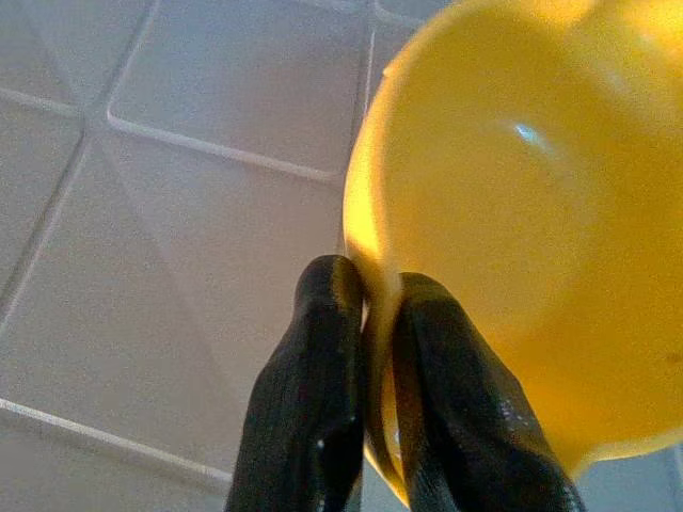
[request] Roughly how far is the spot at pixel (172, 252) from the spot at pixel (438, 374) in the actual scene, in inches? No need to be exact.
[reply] 5
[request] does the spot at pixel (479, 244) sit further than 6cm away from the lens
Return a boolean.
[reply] True
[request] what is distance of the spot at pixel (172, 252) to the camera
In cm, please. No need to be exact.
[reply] 16
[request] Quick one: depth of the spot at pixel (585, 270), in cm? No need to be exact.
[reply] 14
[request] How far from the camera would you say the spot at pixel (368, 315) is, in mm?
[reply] 82
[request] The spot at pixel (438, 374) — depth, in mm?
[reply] 64
